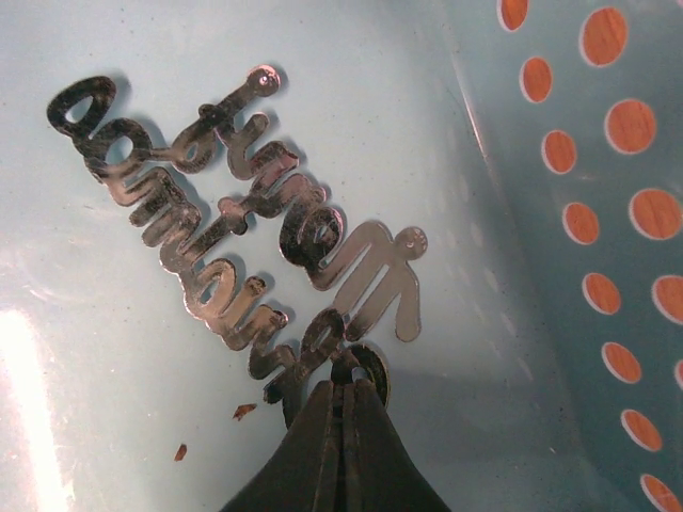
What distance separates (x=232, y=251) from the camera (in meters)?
0.089

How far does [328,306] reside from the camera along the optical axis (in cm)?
9.2

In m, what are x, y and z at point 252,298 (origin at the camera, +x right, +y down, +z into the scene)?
(-0.019, 0.009, 0.090)

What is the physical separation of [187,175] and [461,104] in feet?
0.211

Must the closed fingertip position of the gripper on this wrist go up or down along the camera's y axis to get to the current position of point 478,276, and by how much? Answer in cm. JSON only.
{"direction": "up", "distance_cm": 2.7}

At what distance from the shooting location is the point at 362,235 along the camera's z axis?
0.093 meters

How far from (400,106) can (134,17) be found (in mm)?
60

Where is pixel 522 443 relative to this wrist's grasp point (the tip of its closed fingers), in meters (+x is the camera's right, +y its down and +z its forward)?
(0.041, 0.012, 0.002)

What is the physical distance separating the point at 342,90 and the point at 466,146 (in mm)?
32

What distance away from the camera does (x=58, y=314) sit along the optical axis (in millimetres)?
83

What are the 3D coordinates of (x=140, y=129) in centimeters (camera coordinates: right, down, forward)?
(-4.2, -2.6, 8.8)

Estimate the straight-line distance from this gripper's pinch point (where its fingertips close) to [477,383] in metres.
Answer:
0.030

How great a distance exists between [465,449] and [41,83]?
121mm

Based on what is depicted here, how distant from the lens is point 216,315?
89mm

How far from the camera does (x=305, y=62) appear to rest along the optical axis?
0.303 feet

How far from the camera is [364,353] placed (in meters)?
0.093

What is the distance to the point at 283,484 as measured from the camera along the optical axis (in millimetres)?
54

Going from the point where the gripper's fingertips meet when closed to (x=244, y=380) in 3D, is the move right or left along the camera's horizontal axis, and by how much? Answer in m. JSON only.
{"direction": "left", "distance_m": 0.022}

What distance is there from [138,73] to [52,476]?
84mm

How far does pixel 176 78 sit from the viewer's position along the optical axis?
0.089 m

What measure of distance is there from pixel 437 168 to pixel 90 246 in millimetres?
76

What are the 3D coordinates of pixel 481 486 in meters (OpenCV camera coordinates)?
(0.033, 0.054, 0.096)
